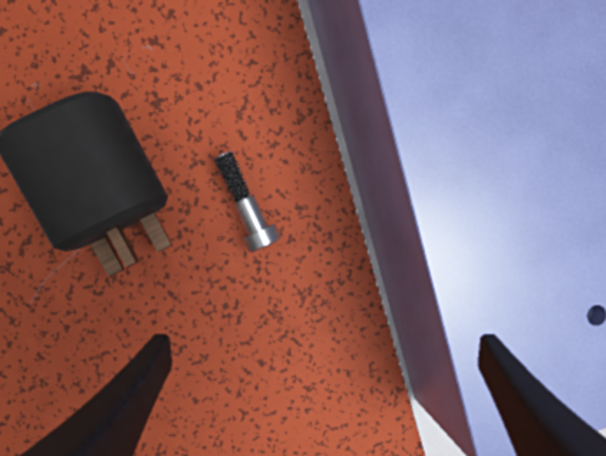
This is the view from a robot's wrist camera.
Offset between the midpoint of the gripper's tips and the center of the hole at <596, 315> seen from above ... 99 mm
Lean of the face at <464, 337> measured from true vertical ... 90 degrees
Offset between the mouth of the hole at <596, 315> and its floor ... 8 mm
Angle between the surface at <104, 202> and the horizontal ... 1 degree
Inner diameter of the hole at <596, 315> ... 7 mm
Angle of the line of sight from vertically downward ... 6 degrees
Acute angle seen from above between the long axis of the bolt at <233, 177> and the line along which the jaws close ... 65 degrees
